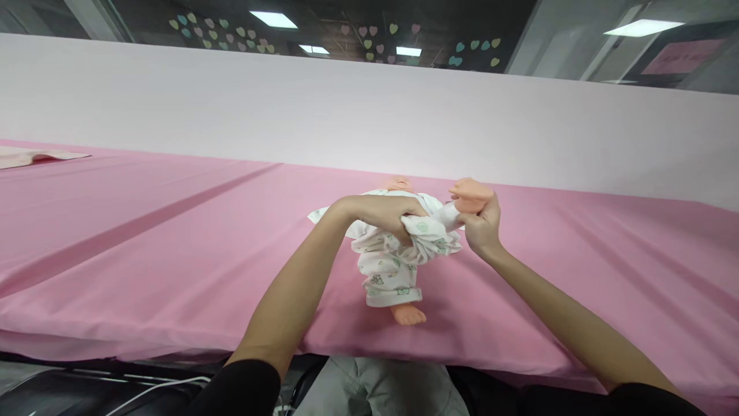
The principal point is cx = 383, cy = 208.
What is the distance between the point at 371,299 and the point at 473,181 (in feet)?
0.837

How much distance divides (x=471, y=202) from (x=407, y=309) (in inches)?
8.27

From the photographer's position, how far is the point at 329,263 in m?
0.216

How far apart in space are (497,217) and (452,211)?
0.196 feet

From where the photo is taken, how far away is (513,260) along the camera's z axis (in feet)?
0.774

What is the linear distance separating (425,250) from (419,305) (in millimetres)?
139

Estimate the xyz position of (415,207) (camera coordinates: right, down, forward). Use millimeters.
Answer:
(40, -2, 225)

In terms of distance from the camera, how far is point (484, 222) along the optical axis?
0.228 m

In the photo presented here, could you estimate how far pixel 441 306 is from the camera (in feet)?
0.937

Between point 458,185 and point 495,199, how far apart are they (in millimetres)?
67

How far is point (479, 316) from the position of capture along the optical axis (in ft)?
0.917

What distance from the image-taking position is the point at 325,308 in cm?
26.8

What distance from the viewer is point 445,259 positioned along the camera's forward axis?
38.1 centimetres

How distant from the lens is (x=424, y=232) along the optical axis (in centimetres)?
20.8

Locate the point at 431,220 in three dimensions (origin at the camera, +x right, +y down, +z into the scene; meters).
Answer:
(0.058, 0.018, 0.217)

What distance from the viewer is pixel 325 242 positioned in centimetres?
20.0

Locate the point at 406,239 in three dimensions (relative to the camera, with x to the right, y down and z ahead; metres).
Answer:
(0.030, 0.053, 0.234)
